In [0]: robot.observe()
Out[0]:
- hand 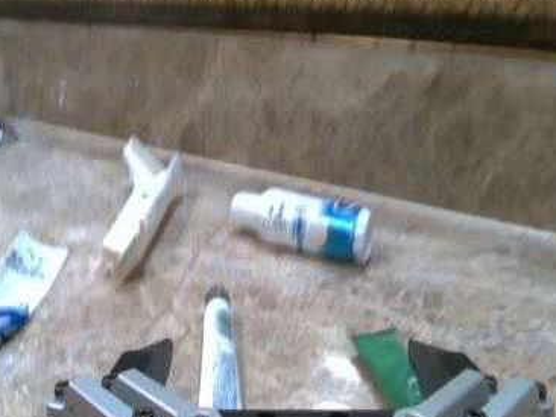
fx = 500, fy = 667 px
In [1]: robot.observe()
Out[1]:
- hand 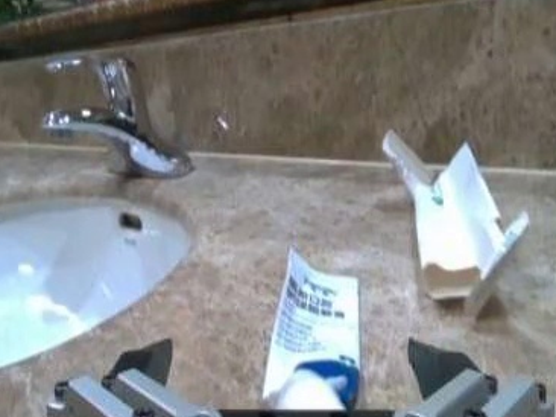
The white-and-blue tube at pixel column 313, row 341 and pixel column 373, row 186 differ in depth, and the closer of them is the white-and-blue tube at pixel column 313, row 341.
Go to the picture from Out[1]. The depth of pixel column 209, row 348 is 300 millimeters.
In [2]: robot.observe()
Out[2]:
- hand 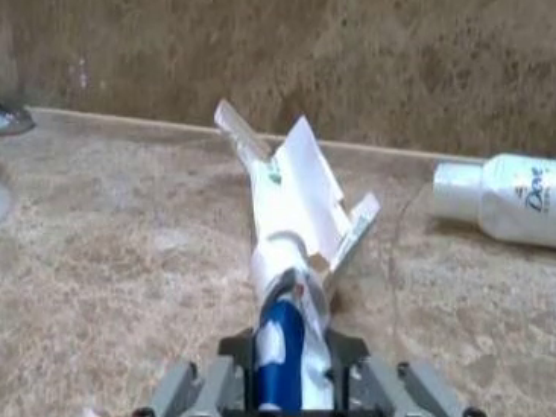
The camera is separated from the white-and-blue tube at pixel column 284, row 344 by 197 millimeters.
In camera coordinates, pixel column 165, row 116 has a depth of 532 millimeters.
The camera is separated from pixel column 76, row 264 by 303 millimeters.
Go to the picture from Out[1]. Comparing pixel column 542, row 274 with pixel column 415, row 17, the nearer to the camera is pixel column 542, row 274.
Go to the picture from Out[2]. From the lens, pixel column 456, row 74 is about 403 millimeters away.
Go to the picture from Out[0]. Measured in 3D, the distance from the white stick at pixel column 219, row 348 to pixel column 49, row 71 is 558 millimeters.
